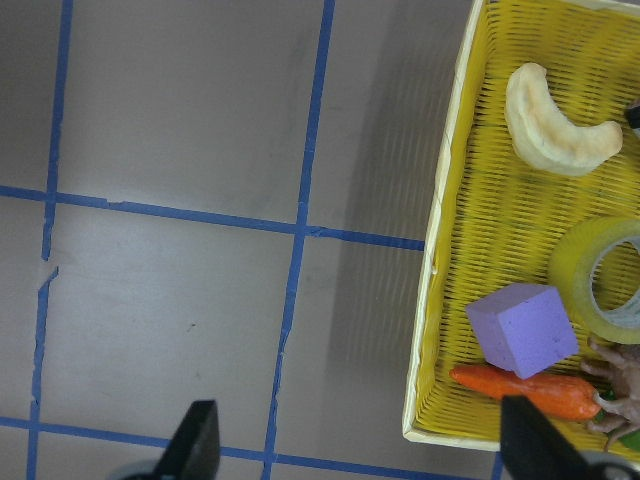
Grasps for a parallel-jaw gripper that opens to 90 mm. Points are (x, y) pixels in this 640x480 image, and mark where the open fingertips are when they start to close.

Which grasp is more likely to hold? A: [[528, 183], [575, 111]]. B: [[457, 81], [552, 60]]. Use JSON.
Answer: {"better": "A", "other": "off_balance"}

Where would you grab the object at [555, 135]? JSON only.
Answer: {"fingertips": [[519, 176], [566, 108]]}

